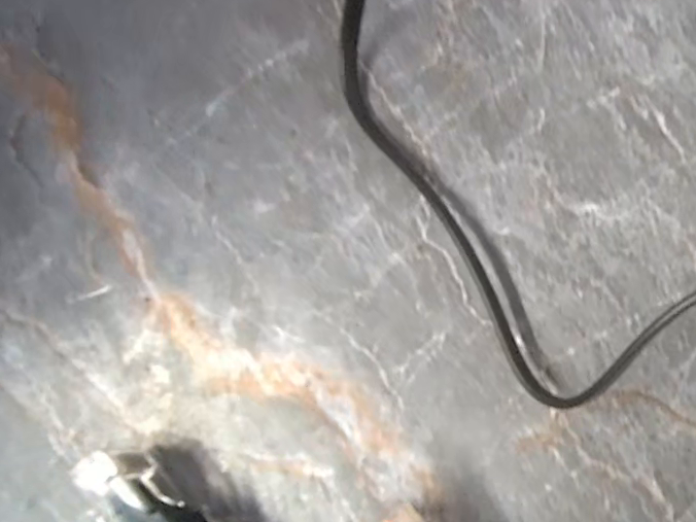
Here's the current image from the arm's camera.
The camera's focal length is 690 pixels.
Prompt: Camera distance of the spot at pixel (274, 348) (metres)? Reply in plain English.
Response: Looks like 0.134 m.

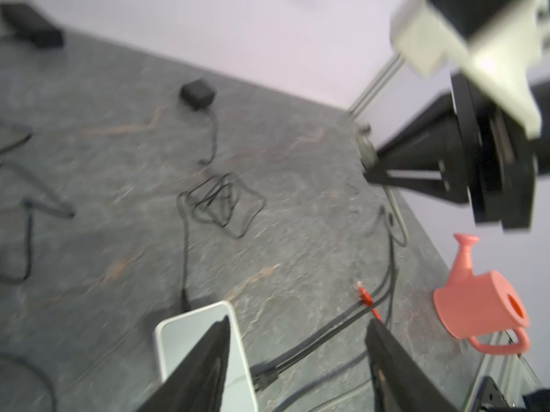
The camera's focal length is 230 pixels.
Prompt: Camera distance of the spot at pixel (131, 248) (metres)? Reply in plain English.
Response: Looks like 0.257 m.

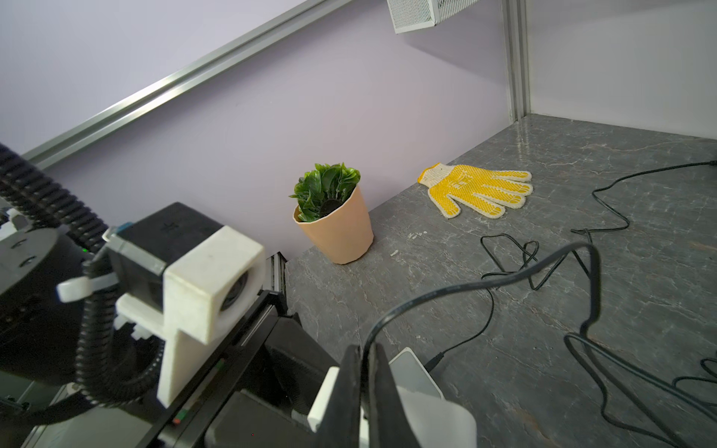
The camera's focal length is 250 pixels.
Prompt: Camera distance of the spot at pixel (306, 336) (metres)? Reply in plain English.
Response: Looks like 0.149 m.

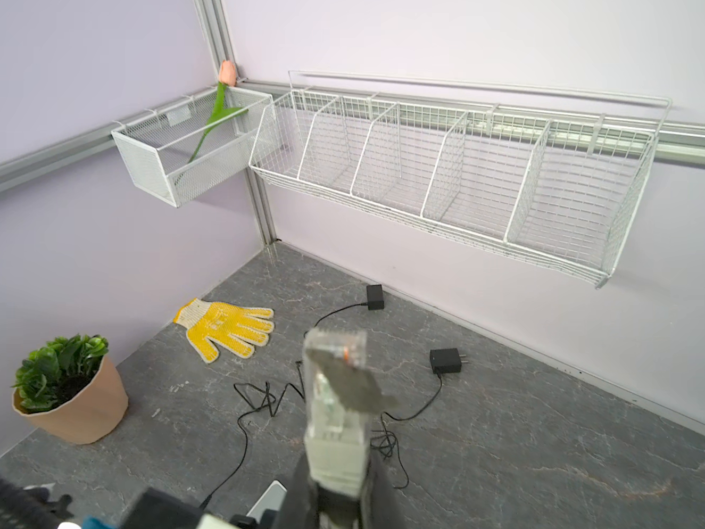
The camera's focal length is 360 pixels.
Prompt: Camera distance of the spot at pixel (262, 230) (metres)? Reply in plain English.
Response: Looks like 1.002 m.

